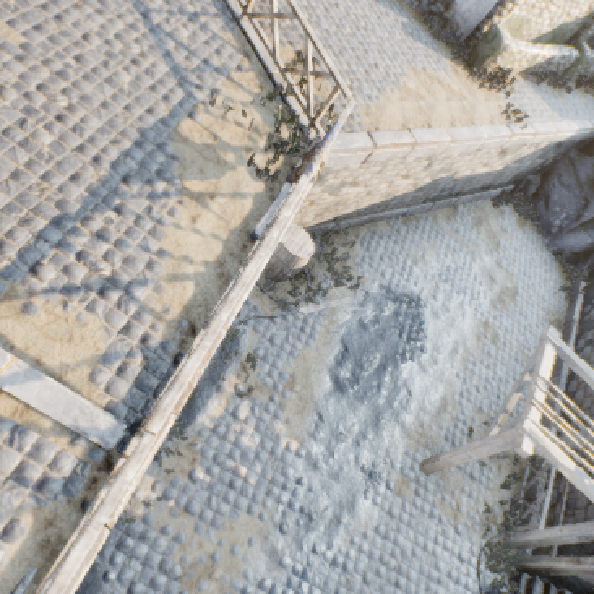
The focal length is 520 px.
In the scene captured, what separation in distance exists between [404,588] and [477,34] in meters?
15.0

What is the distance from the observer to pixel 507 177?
18.8 meters

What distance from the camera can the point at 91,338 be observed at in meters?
6.17

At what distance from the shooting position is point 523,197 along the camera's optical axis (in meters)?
20.4

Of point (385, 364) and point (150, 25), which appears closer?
point (150, 25)

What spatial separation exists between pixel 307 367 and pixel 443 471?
13.7ft

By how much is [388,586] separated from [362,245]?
8500 mm

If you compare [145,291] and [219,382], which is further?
[219,382]

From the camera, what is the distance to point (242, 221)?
829 centimetres

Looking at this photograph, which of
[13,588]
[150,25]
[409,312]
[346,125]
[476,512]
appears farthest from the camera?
[409,312]

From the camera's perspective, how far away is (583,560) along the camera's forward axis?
10.7 metres

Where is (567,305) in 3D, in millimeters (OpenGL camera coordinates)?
(9724, -351, -18737)

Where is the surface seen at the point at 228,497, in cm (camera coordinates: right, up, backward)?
(-127, -368, -939)

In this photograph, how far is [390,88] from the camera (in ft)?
41.9

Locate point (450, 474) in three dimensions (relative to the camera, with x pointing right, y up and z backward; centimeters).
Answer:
(366, -426, -1227)

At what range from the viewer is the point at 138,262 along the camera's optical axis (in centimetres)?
699

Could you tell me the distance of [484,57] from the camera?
50.4 feet

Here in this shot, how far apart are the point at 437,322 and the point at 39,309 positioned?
36.5 feet

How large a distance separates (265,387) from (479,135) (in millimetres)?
8615

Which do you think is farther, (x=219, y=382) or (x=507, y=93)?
(x=507, y=93)

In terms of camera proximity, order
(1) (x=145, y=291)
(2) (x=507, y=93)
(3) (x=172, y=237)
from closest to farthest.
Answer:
(1) (x=145, y=291), (3) (x=172, y=237), (2) (x=507, y=93)

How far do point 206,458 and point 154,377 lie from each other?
379 cm

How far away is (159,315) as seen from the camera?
6.77 meters
